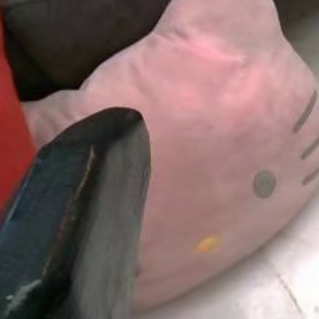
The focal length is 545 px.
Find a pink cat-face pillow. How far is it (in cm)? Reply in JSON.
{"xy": [208, 129], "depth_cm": 59.5}
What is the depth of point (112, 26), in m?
0.587
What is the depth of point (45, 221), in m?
0.063
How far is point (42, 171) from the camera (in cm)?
7.0
